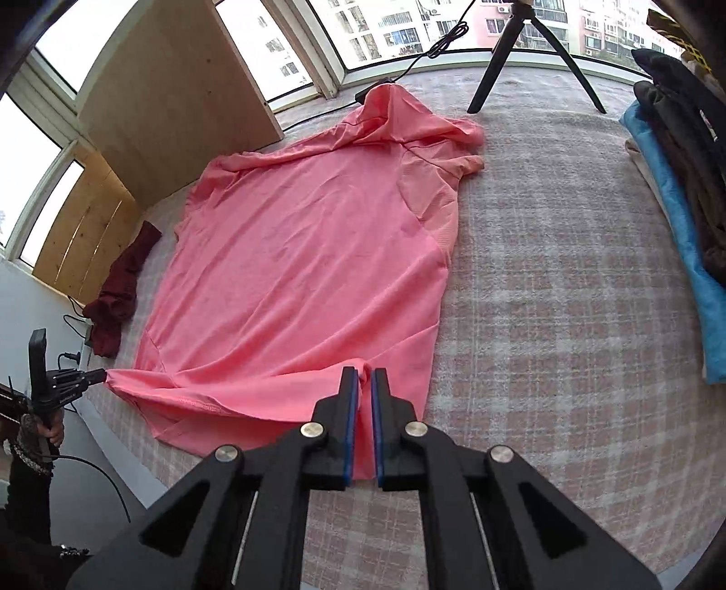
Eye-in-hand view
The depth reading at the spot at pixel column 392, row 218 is 21.9 cm.
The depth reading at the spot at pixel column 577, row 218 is 17.6 cm.
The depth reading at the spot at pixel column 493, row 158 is 23.0 cm.
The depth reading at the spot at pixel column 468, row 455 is 6.5 cm.
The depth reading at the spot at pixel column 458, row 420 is 16.2 cm.
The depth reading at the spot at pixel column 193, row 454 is 18.6 cm.
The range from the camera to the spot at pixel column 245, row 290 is 24.5 cm.
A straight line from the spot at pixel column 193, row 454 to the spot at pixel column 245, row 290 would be 16.2 cm long.
